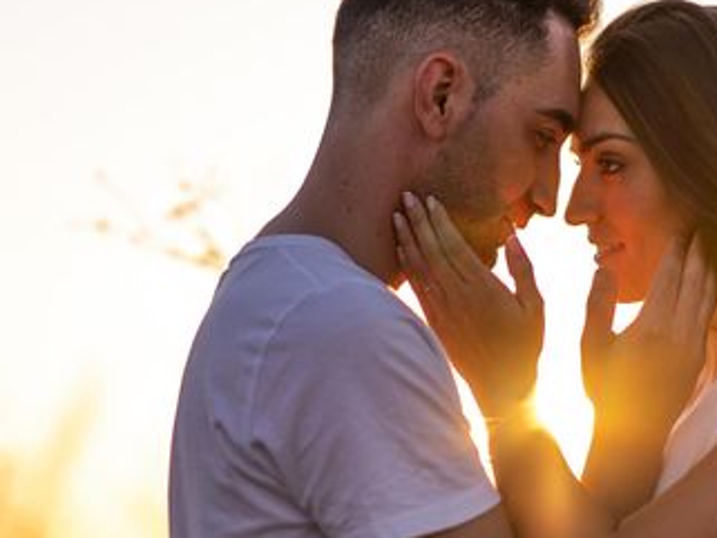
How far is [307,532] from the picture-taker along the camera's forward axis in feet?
9.48

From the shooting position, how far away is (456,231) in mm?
3164

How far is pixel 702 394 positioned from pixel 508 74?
0.55m

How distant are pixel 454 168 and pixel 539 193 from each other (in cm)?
20

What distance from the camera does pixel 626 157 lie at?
3.41 meters

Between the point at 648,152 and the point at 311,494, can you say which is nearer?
the point at 311,494

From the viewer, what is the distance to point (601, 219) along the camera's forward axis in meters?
3.42

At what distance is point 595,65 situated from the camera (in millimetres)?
3495

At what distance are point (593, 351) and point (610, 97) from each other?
0.41 metres

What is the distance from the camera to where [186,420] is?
9.81 feet

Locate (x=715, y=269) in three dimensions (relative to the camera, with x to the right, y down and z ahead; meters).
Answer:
(0.53, 0.00, 3.33)

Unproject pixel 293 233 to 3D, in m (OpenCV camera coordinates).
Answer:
(-0.09, -0.05, 3.11)

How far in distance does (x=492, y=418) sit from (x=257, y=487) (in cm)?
38

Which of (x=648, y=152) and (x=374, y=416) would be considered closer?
(x=374, y=416)

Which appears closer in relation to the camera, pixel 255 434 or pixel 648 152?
pixel 255 434

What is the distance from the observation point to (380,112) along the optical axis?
3173 mm

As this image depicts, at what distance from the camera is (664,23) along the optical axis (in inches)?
136

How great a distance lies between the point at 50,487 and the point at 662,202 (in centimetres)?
815

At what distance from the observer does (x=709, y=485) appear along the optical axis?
3.00 metres

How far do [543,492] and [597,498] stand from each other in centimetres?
16

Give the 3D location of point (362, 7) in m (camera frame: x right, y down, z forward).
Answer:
(0.01, -0.37, 3.26)
